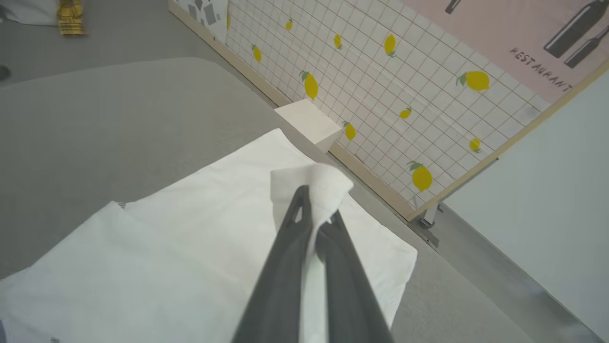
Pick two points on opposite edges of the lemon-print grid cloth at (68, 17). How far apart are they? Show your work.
True span ≈ 10.0 cm
Endpoints: (58, 20), (81, 15)
Span in pixels = √((81 - 58)² + (20 - 15)²) = 24 px
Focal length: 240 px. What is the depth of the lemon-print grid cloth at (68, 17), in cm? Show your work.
Depth = focal length · true span / span in pixels = 240 · 10.0 / 24 = 100.0 cm
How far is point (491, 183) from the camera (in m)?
0.877
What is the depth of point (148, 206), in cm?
30.8
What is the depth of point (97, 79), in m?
0.430
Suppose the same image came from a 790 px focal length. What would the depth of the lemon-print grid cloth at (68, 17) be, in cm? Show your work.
Depth = focal length · true span / span in pixels = 790 · 10.0 / 24 = 329.2 cm
